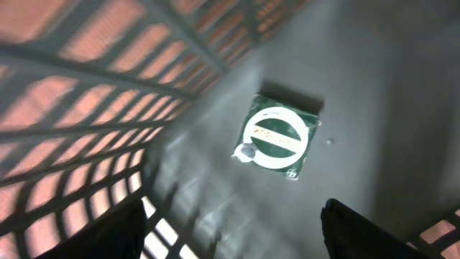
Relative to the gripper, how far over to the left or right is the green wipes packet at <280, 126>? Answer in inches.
right: 1.7
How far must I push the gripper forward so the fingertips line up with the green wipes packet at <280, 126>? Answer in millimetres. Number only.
119
